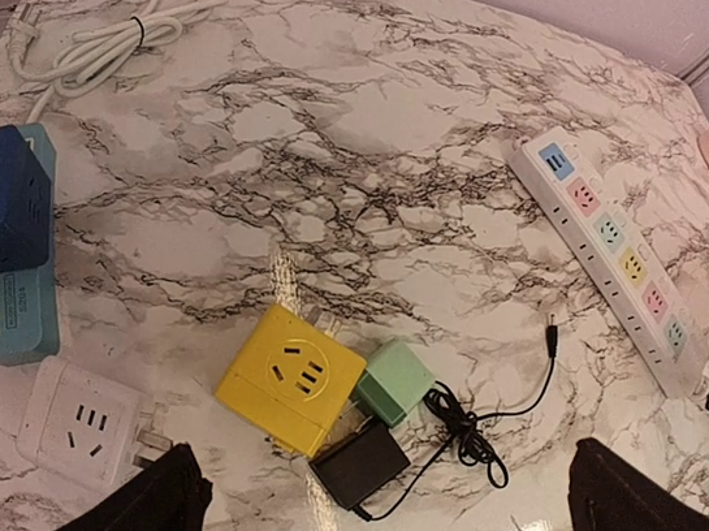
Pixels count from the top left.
Input: If a gradient fades the image to black at its bottom edge, which of the teal power strip or the black adapter would be dimmed more?
Output: the black adapter
Input: Seen from the camera, does reaching the teal power strip from its left put the hand between the black adapter and the teal power strip?
Output: no
Input: Suppose the black adapter is moved to where the blue cube socket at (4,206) now sits. Which way does it go in the image, left or right?
Output: left
Input: In the OpenGL convention, where the camera looks down the negative z axis, which object has the more negative z value, the blue cube socket or the black adapter?
Output: the black adapter
Input: Suppose someone nudged the teal power strip closer to the gripper. In the camera's view, would it shift right or left?
Output: right
Input: If the image were rotated 180 degrees, which side would the blue cube socket be on, left or right?
Output: right
